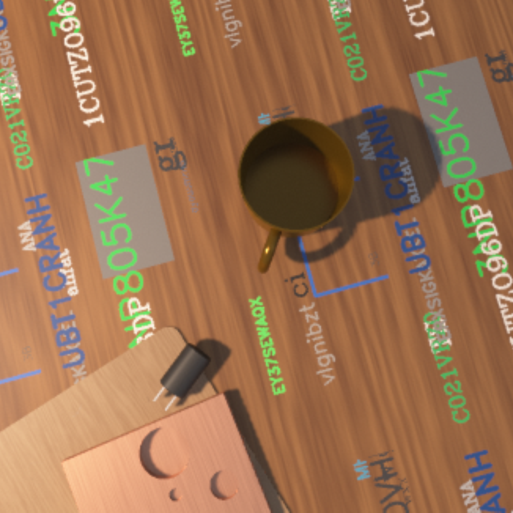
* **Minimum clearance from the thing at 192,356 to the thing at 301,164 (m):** 0.088
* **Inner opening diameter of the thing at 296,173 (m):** 0.089
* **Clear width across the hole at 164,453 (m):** 0.044
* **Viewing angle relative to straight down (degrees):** 3
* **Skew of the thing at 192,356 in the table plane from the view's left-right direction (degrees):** 53
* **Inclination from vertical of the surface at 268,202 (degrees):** 90
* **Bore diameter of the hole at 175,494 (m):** 0.011
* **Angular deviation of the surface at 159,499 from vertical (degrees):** 90
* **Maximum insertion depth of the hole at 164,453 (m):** 0.009
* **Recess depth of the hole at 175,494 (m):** 0.004
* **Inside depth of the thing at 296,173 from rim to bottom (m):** 0.076
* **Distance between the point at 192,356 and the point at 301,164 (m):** 0.197
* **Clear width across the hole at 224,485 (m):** 0.025
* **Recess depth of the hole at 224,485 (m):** 0.006
